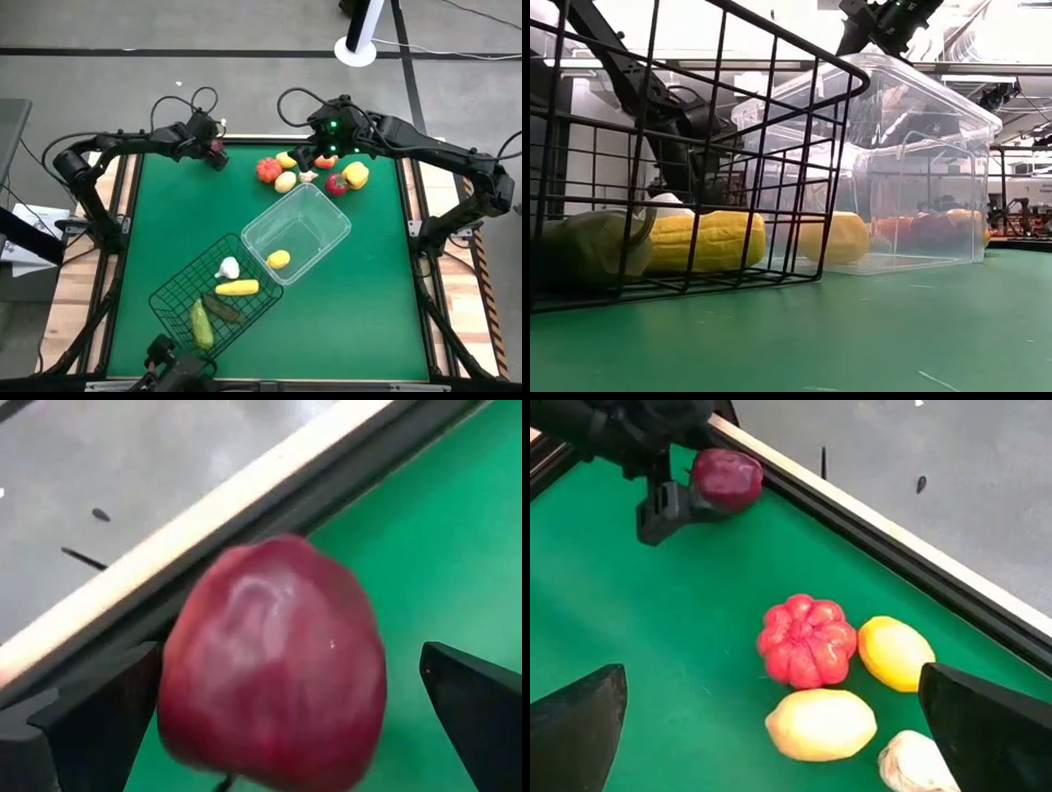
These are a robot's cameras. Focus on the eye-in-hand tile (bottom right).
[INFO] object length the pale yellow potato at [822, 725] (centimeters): 8
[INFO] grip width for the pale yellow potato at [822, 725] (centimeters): 5
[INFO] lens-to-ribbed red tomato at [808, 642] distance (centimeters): 33
